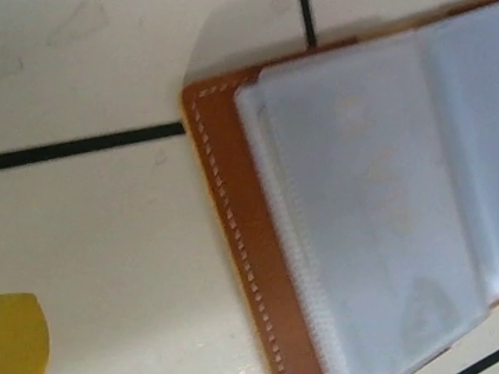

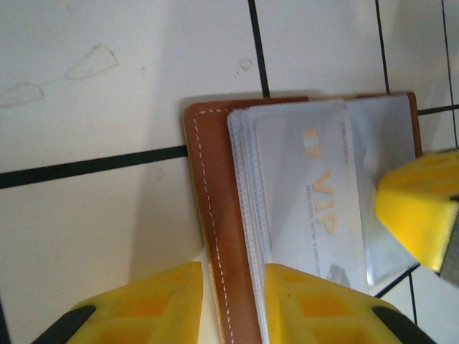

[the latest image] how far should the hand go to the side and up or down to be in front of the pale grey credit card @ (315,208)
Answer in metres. 0.03 meters to the right / 0.01 meters up
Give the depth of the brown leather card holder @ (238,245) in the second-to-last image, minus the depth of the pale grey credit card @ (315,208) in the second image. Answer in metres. 0.03 meters
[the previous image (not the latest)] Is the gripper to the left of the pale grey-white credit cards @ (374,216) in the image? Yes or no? yes
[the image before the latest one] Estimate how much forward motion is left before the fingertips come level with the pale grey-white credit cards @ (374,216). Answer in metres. roughly 0.07 meters
